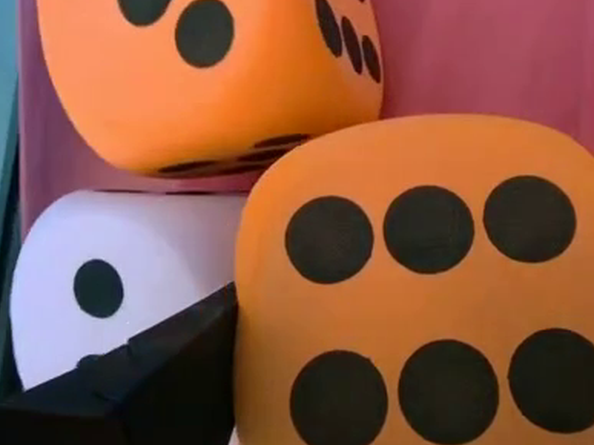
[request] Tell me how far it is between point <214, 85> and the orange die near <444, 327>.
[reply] The 3D distance between point <214, 85> and the orange die near <444, 327> comes to 2.9 inches.
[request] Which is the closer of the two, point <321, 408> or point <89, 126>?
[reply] Between point <321, 408> and point <89, 126>, the one closer to the camera is point <321, 408>.
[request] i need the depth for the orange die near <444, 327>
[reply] As far as I can tell, the orange die near <444, 327> is 3.3 inches from the camera.
